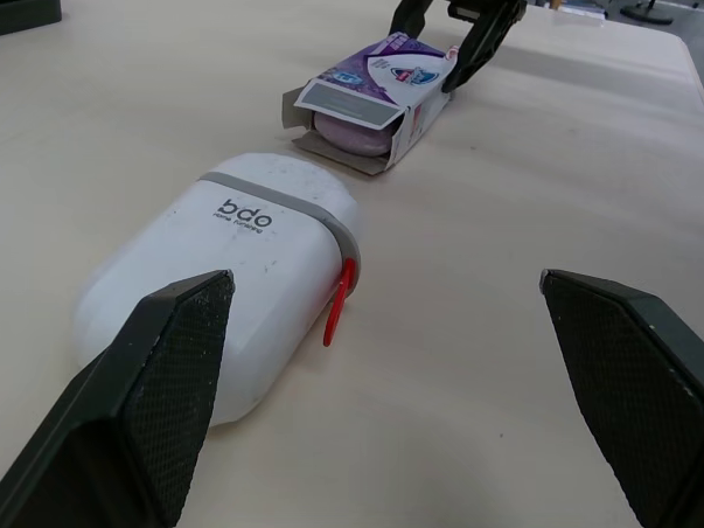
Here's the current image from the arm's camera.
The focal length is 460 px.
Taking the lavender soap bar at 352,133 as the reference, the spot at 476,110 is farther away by 8.8 cm.
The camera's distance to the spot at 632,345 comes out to 7.1 cm.
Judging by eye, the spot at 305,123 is 25.6 cm from the camera.
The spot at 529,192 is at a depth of 25.4 cm.
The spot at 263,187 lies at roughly 16.4 cm from the camera.
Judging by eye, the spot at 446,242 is 21.3 cm from the camera.
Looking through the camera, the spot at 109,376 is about 6.1 cm away.
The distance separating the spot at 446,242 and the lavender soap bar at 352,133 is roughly 7.8 cm.
